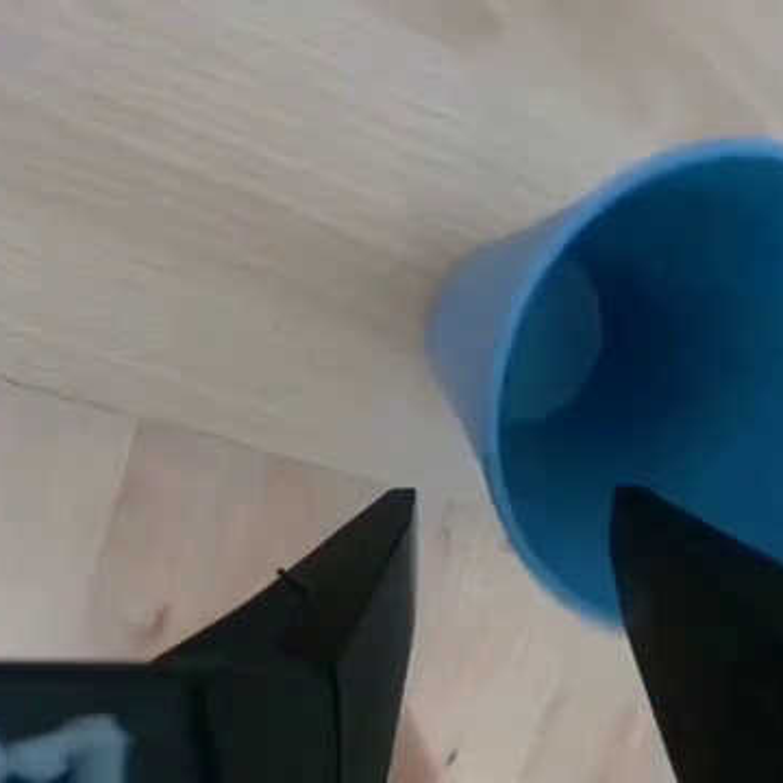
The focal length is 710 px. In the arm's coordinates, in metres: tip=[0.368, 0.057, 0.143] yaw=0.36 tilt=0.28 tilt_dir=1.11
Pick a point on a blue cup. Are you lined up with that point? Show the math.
Blue cup: pixel (681, 340)
Where the gripper would land: (514, 513)
Offset right in the picture ~ 0.064 m
Offset up in the picture ~ 0.020 m
Picture right, in the arm's axes = (cos(yaw), sin(yaw)) = (cos(0.36), sin(0.36)) = (0.936, 0.352)
Picture up, in the arm's axes = (-sin(yaw), cos(yaw)) = (-0.352, 0.936)
Move = offset right * picture right + offset up * picture up = 0.064 * (0.936, 0.352) + 0.020 * (-0.352, 0.936) = (0.053, 0.041) m
Goal = tip + move = (0.368, 0.057) + (0.053, 0.041) = (0.421, 0.098) m
Length of the move = sqrt(0.053**2 + 0.041**2) = 0.067 m
Lined up (within 0.02 m)? 0.067 >= 0.02, so no
